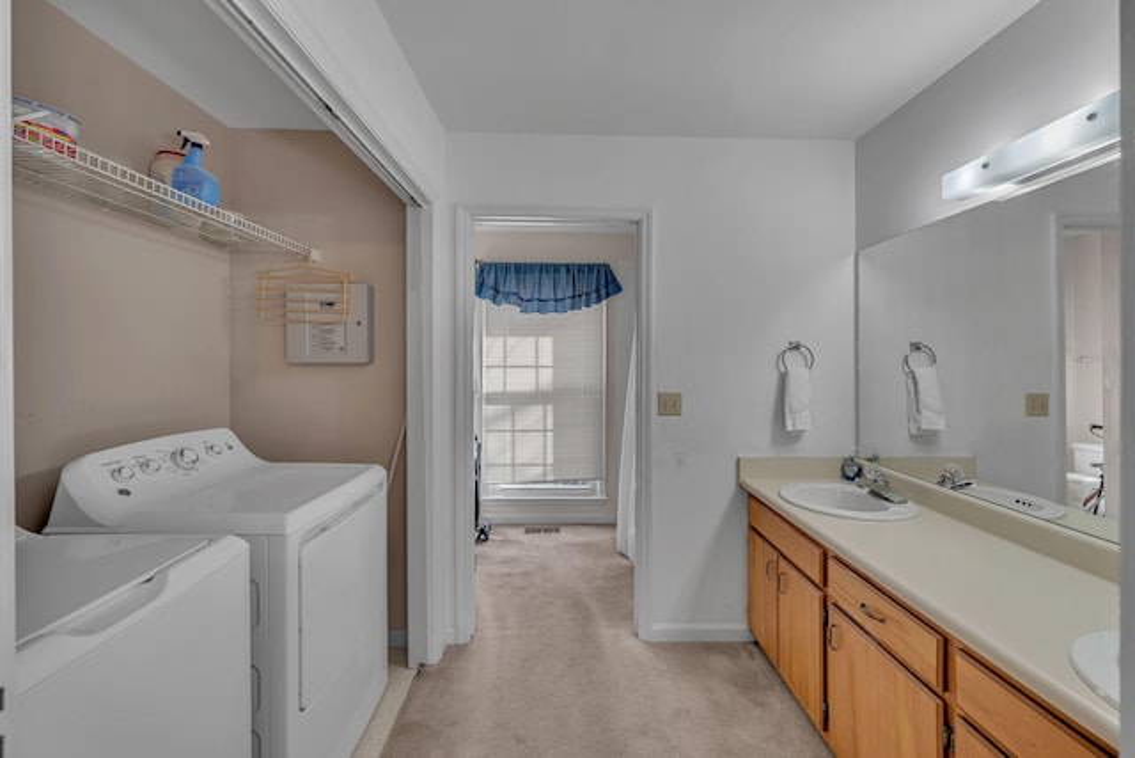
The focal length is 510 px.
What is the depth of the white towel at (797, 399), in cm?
233.8
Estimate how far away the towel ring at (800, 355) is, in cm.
242.0
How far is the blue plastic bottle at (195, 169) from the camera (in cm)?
166.0
